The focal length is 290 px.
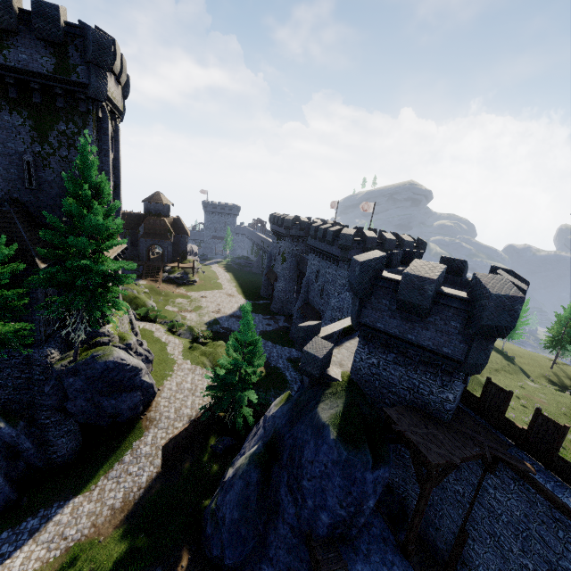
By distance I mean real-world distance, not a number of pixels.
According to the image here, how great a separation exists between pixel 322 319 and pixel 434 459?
25.0 metres

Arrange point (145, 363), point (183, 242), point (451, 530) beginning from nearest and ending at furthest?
point (451, 530)
point (145, 363)
point (183, 242)

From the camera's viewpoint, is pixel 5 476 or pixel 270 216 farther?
pixel 270 216

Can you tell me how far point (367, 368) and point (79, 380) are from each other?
17.7 m

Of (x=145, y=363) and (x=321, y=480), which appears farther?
(x=145, y=363)

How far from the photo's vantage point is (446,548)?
13992 mm

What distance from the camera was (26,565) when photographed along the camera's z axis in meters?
14.8

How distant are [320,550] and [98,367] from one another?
1603cm

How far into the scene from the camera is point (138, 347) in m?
25.0

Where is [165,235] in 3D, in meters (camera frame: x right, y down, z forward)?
(-24.44, -10.09, 58.16)

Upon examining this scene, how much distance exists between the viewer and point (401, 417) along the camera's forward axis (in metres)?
12.7

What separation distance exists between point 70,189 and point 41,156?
6.71 metres

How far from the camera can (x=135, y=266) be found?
17.6m

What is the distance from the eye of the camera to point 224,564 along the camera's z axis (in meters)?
15.5

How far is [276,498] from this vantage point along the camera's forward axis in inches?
572

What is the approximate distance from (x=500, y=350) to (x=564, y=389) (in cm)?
957

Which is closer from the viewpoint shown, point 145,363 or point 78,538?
point 78,538

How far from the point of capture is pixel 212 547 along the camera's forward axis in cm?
1557

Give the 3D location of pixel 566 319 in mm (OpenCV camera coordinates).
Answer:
(48035, 5880, 48875)

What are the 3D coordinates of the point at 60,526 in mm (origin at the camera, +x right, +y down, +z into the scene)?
(-12946, 13868, 16406)

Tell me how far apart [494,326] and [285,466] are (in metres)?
12.0

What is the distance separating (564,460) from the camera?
10.6 metres

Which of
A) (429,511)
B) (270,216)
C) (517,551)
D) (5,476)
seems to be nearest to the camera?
(517,551)
